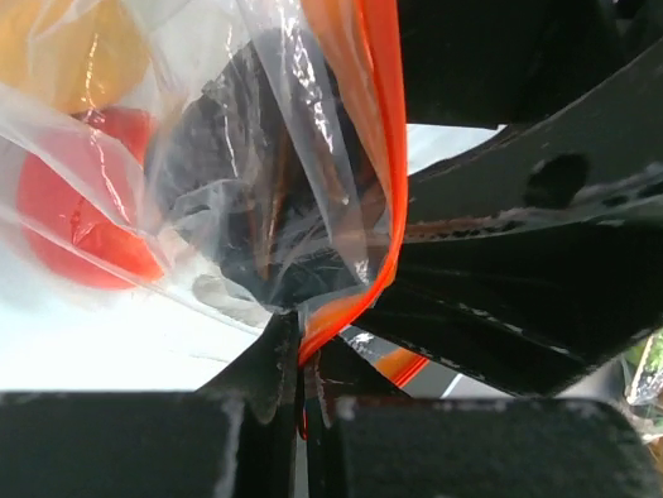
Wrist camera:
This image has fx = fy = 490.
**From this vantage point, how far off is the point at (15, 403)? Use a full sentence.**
From where the picture was taken, the point at (15, 403) is about 0.034 m away.

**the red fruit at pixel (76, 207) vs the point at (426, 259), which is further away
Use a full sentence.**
Of the red fruit at pixel (76, 207) and the point at (426, 259), the one farther from the camera is the red fruit at pixel (76, 207).

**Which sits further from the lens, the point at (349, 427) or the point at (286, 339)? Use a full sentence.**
Checking the point at (286, 339) against the point at (349, 427), the farther from the camera turns out to be the point at (286, 339).

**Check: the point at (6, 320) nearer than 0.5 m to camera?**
Yes.

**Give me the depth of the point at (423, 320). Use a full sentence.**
The distance between the lens and the point at (423, 320) is 0.111 m.

